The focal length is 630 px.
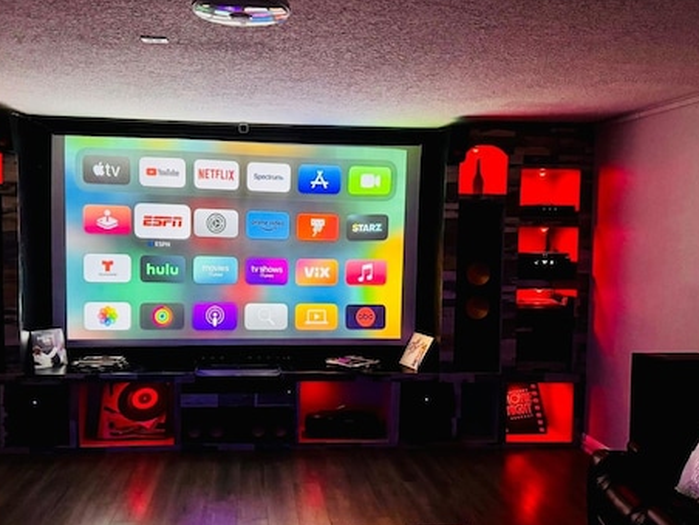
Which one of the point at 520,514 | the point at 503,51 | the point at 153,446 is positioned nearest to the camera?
the point at 503,51

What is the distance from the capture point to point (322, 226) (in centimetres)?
519

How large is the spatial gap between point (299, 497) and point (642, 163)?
3272 mm

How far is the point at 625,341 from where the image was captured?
4.75 metres

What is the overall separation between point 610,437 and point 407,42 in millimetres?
3529

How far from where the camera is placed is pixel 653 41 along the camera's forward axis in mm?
2804

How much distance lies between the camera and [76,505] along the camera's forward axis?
3729mm

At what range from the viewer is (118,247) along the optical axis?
4.89m

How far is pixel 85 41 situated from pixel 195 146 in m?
2.24

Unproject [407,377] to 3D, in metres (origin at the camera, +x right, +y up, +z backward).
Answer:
(0.45, -0.89, -4.97)

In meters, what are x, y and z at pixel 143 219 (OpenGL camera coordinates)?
(-1.64, 0.35, -4.91)

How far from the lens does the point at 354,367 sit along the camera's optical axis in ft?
16.2

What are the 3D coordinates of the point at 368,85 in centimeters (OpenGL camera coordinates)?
(11, 101, -365)

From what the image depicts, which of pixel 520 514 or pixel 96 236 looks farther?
pixel 96 236

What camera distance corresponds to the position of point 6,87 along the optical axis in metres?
3.70

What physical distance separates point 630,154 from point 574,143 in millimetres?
501

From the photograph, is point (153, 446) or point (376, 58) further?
point (153, 446)

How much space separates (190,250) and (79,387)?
4.42ft

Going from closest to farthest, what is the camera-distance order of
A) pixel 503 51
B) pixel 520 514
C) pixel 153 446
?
pixel 503 51
pixel 520 514
pixel 153 446

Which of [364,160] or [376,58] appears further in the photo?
[364,160]

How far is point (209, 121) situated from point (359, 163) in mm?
1261

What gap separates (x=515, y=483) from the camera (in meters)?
4.39

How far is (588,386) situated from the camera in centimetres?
520
